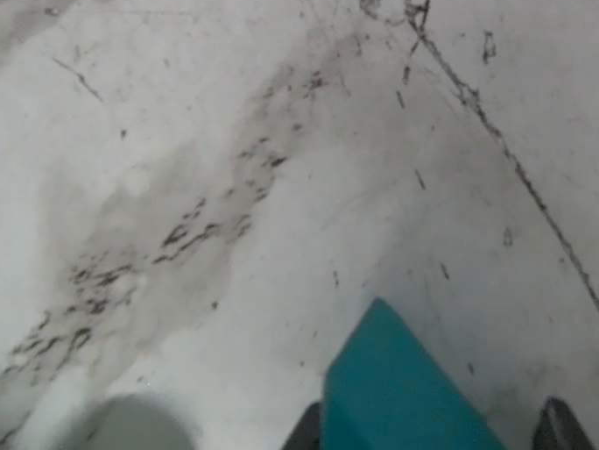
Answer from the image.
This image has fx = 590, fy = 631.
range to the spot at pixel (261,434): 4.8 inches
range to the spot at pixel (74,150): 5.0 inches
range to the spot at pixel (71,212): 5.1 inches
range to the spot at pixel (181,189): 4.7 inches
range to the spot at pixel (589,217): 3.5 inches
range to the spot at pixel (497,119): 3.6 inches
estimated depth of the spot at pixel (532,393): 3.9 inches
